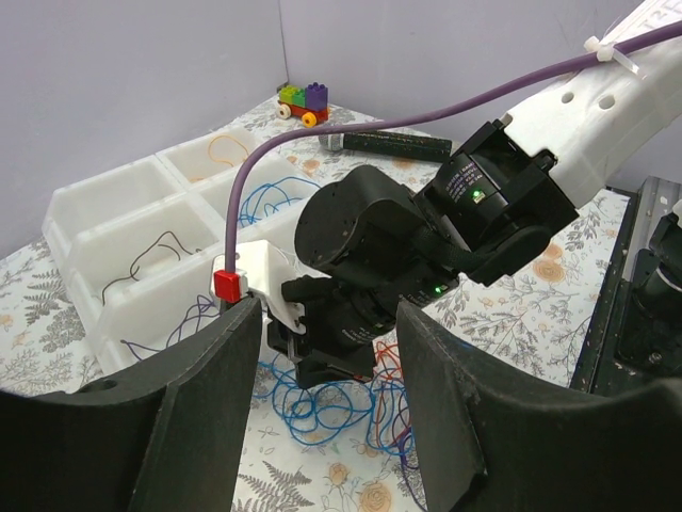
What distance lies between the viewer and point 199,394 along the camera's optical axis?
3.21 inches

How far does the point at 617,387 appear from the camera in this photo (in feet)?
1.440

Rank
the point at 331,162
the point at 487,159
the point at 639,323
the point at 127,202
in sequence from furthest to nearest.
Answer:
the point at 331,162, the point at 127,202, the point at 639,323, the point at 487,159

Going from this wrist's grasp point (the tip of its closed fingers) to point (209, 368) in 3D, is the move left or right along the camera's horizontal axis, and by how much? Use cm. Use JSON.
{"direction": "left", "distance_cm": 2.5}

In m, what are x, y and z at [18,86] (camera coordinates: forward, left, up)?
(0.538, 0.409, 0.225)

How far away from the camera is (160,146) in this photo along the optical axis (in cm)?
75.2

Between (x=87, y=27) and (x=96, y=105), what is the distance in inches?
4.13

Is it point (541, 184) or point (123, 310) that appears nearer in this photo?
point (541, 184)

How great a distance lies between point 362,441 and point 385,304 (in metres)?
0.177

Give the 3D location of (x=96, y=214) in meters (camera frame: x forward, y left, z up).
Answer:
(0.602, 0.343, 0.065)

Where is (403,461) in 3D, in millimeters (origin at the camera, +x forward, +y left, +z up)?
(390, -66, -189)

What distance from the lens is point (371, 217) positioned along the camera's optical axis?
24.0 centimetres

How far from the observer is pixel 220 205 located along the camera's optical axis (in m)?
0.578

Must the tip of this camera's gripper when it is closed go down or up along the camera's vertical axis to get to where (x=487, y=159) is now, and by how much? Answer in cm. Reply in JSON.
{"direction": "up", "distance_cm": 8.2}

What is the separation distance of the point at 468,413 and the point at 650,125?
0.815 ft

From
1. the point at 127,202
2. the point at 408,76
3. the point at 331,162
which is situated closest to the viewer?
the point at 127,202

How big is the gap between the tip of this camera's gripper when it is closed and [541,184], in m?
0.163

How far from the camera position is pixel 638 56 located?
221mm

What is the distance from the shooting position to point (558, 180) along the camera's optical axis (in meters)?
0.241

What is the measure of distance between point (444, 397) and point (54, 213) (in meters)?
0.634

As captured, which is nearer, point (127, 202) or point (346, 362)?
point (346, 362)

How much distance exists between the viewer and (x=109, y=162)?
682 millimetres

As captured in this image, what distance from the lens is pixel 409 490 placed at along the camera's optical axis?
1.223 ft

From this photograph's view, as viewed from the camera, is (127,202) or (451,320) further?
(127,202)

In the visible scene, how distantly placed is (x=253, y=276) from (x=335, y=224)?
8.2cm

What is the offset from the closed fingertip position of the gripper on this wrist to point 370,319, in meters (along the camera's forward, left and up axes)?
(0.159, -0.029, -0.026)

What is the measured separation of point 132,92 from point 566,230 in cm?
70.6
